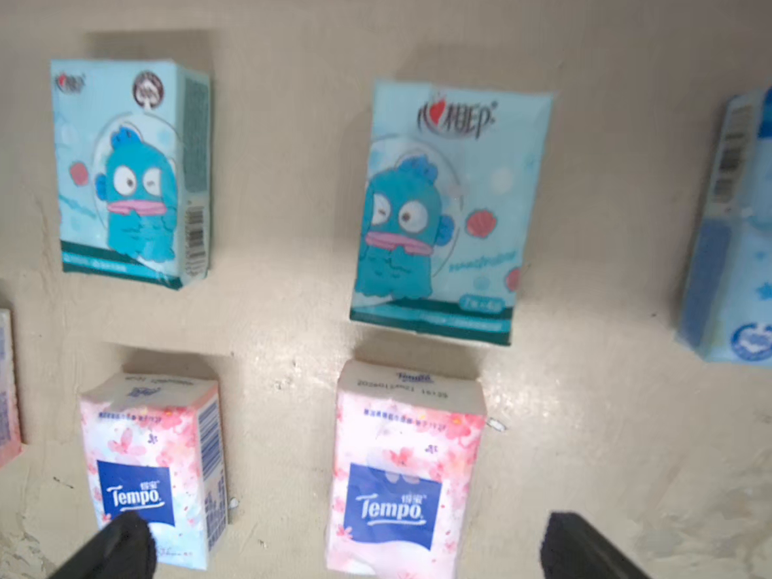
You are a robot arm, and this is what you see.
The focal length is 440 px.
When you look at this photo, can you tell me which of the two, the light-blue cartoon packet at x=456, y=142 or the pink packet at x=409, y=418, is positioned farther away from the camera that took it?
I think the pink packet.

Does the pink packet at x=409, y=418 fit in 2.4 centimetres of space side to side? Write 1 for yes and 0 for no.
0

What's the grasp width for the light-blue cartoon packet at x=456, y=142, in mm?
I'd put it at 51 millimetres.

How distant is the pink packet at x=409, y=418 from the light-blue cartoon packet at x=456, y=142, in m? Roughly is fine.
My estimate is 0.09 metres.

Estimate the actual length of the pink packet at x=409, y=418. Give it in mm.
Probably 75 millimetres.

